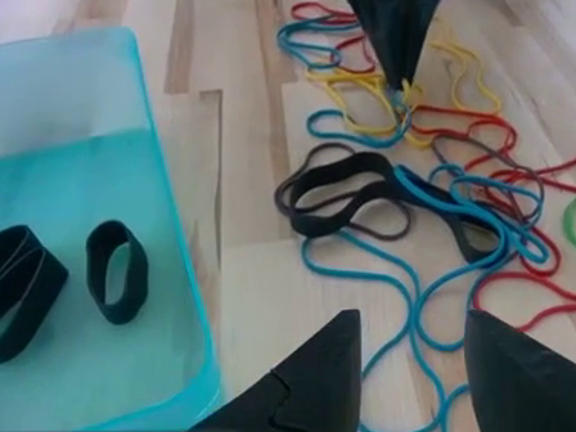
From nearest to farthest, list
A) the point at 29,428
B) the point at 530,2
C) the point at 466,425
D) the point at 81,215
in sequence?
1. the point at 466,425
2. the point at 29,428
3. the point at 81,215
4. the point at 530,2

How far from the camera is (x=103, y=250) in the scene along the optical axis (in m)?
0.277

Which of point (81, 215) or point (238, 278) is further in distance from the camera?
point (81, 215)

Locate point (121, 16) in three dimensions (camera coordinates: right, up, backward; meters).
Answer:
(-0.144, 0.177, -0.480)

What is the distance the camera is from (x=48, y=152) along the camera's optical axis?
35.6cm

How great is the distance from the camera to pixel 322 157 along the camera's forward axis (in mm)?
328

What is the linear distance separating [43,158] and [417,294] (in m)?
0.258

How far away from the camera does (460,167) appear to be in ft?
1.010

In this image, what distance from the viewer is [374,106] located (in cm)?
36.0

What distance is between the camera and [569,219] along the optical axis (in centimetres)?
26.9

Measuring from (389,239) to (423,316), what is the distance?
0.052 metres

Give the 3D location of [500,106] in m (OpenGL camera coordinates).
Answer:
(0.156, 0.081, -0.349)

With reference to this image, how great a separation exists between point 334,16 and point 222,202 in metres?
0.240

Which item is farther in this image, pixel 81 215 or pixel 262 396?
pixel 81 215

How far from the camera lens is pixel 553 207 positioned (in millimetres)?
279

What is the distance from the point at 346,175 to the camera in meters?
0.309

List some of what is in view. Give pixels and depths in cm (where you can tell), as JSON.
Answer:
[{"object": "rubber bands", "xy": [490, 195]}, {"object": "bin", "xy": [58, 134], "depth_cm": 35.9}]
